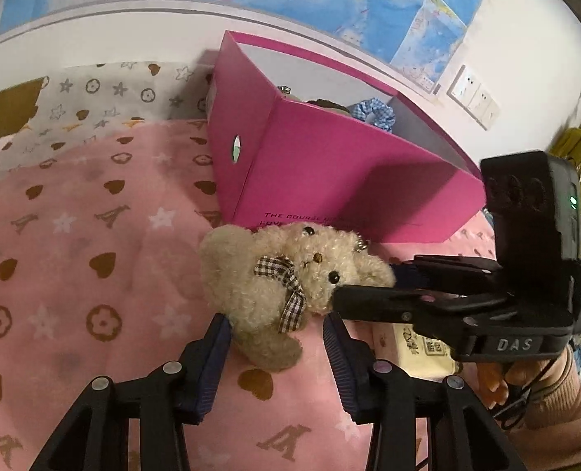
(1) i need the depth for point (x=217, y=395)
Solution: 10.2 cm
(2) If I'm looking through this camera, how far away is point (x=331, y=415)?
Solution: 11.4 cm
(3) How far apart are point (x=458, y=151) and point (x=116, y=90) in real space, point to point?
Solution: 44.5 cm
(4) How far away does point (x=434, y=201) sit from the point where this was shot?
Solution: 20.1 cm
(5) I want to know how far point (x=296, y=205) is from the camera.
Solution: 15.8 cm
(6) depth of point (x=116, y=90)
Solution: 22.1 cm
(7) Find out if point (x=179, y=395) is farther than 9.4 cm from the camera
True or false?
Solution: false
